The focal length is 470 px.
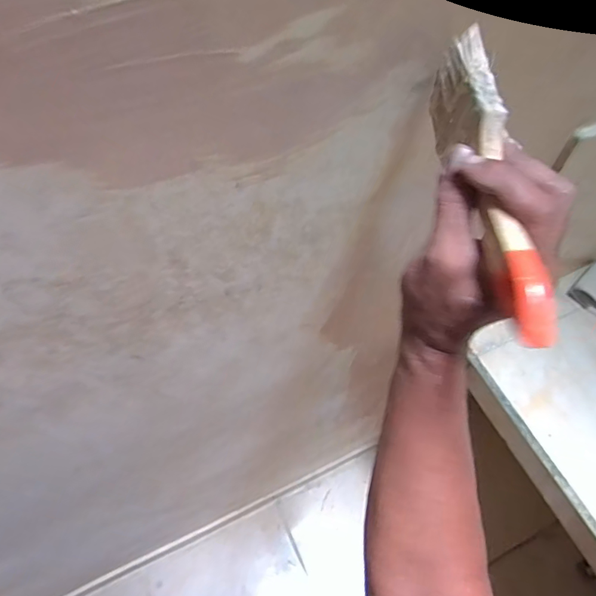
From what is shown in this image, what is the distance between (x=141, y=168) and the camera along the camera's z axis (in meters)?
0.293

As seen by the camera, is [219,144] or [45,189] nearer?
[45,189]

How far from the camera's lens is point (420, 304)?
29.7 cm

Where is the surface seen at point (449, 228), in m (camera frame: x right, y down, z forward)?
(0.088, -0.040, 0.276)

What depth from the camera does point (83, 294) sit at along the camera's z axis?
354 mm

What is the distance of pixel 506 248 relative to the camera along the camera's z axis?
243mm

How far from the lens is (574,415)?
0.771m

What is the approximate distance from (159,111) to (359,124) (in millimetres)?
147

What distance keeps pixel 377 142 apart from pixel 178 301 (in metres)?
0.213

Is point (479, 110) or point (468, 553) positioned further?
point (468, 553)

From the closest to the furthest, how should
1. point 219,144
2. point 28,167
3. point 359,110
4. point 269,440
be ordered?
point 28,167 → point 219,144 → point 359,110 → point 269,440

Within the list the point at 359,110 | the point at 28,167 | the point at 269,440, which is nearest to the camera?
the point at 28,167

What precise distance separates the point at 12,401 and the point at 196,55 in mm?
345

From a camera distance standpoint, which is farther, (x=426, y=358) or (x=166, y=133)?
(x=426, y=358)

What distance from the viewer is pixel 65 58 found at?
22.2cm

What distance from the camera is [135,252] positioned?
34.6 centimetres

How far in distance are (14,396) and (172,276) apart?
0.186 metres

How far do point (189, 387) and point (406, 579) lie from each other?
0.313 meters

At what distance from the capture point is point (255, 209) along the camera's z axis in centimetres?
36.9

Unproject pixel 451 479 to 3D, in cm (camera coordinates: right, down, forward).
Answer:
(11.0, 12.9, 33.9)

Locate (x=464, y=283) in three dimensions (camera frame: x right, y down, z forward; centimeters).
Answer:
(9.7, -0.8, 27.6)

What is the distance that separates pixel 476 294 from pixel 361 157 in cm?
15.8

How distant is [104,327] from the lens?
1.305 feet
